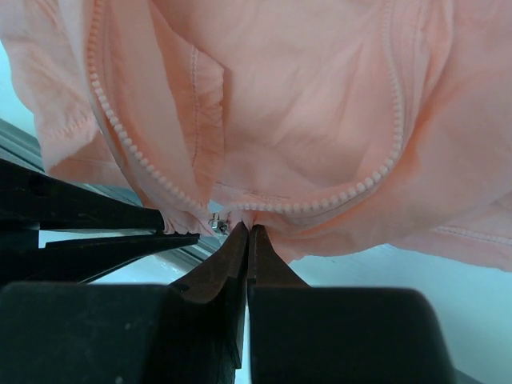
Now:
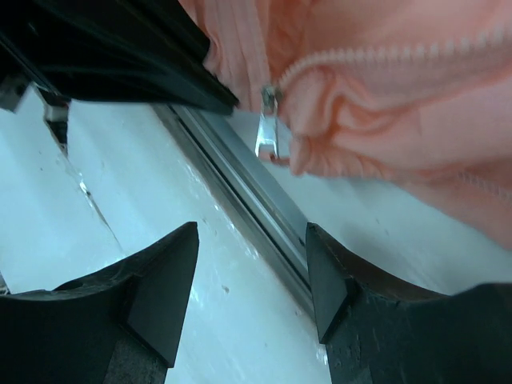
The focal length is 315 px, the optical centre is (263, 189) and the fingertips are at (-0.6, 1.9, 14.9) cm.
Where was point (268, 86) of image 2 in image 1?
[213, 220]
